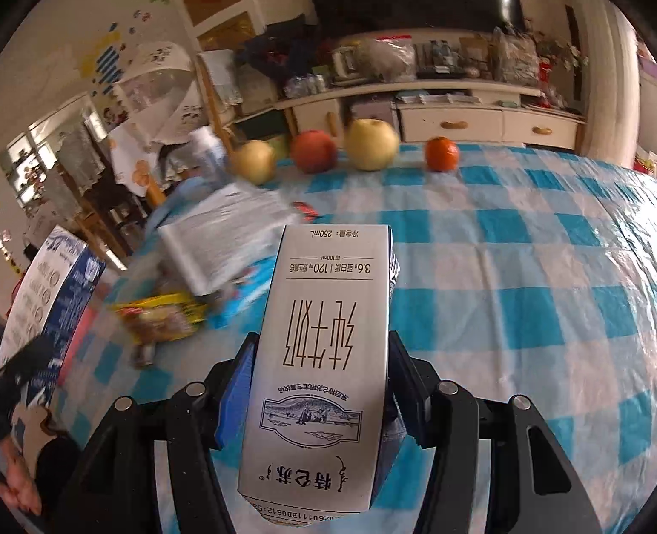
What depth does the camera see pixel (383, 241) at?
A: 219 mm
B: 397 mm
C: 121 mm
C: 121 mm
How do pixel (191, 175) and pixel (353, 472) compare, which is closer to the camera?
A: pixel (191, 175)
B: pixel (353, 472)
B: pixel (353, 472)
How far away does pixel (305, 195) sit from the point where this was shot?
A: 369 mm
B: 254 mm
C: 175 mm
A: 369 mm
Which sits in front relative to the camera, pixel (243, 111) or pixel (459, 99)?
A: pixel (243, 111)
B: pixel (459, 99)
B: pixel (459, 99)
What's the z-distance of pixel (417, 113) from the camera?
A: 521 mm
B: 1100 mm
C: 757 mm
B: 1100 mm
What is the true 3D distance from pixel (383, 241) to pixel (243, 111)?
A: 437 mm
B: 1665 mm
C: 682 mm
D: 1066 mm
B: 1665 mm
